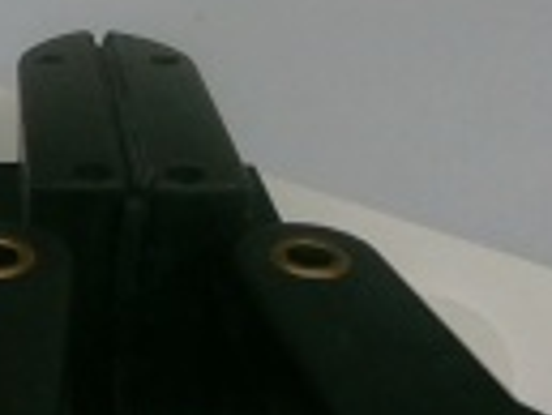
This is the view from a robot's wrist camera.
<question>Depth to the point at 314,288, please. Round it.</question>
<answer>8 centimetres</answer>
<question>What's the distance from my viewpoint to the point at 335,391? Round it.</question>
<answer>7 centimetres</answer>
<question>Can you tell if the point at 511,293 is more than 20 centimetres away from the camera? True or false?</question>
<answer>false</answer>
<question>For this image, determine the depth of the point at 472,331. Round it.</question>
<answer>12 centimetres</answer>
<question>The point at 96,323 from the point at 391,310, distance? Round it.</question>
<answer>3 centimetres</answer>
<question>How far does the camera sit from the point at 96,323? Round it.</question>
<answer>8 centimetres</answer>
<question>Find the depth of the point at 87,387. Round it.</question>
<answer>9 centimetres</answer>
